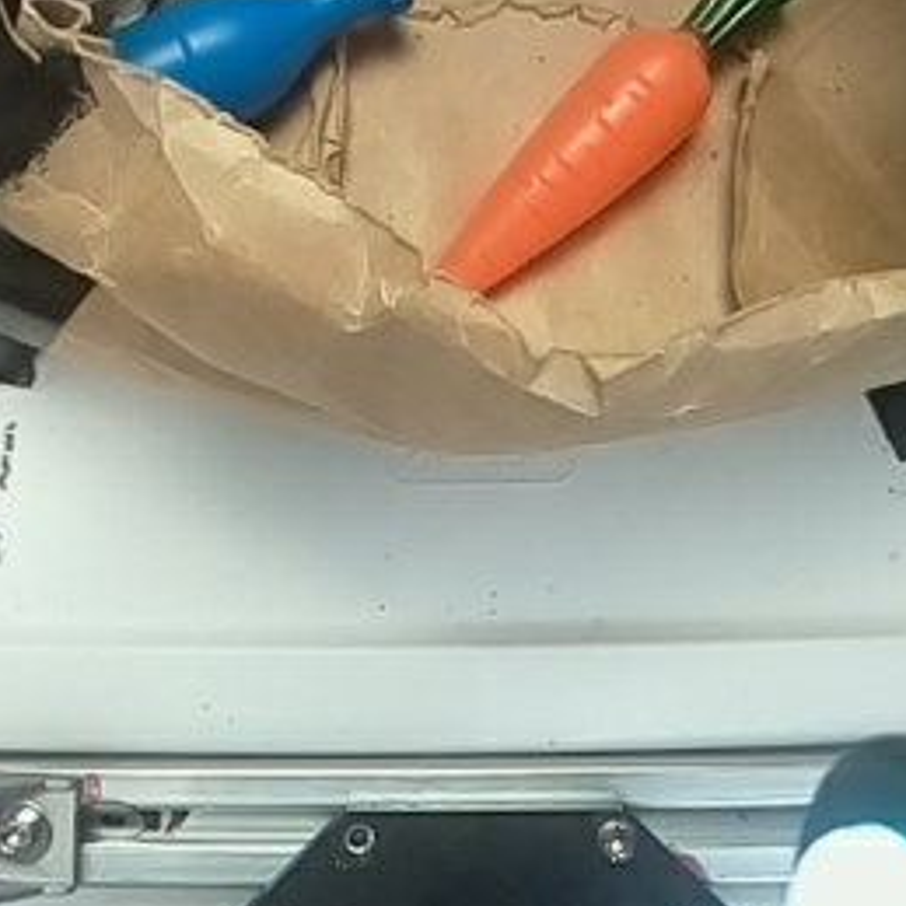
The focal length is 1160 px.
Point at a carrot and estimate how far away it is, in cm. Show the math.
Position in the image: (638, 103)
Edge pixels: (580, 78), (662, 160)
Span in the image = sqrt((662 - 580)^2 + (160 - 78)^2) = 116 px
Actual span: about 2.8 cm
Distance from the camera = focal length * actual span / span in the image = 1160 * 2.8 / 116 = 28.0 cm
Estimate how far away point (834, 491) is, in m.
0.287
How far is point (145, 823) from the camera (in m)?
0.287
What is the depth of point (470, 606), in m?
0.287
